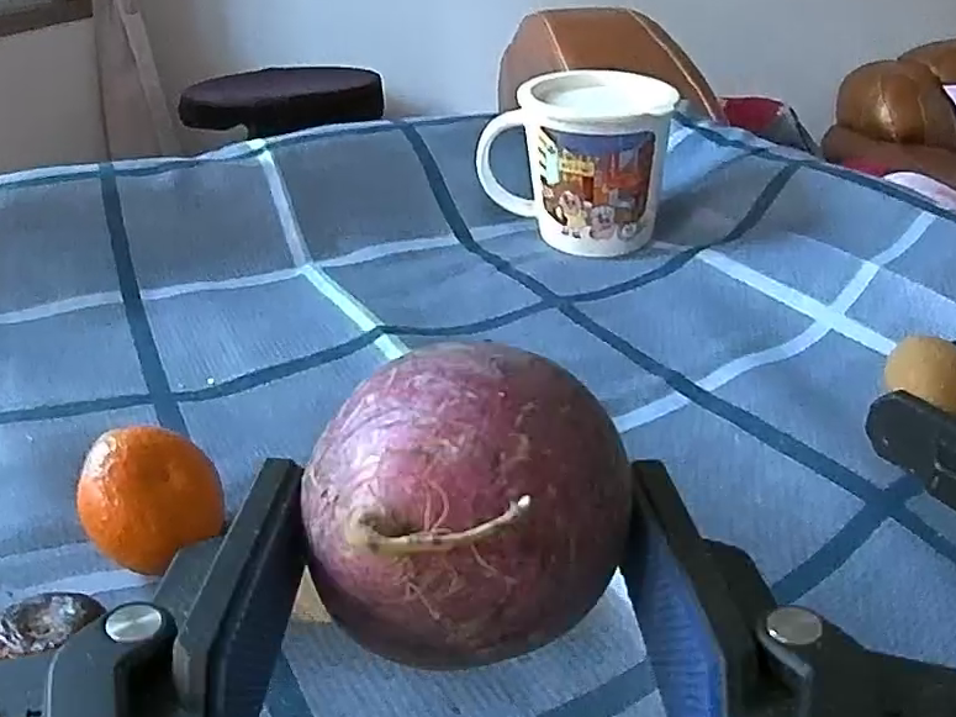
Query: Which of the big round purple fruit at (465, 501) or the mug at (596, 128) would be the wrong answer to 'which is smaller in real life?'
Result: The mug.
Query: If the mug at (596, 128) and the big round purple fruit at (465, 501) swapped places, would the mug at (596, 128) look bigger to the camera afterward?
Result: Yes.
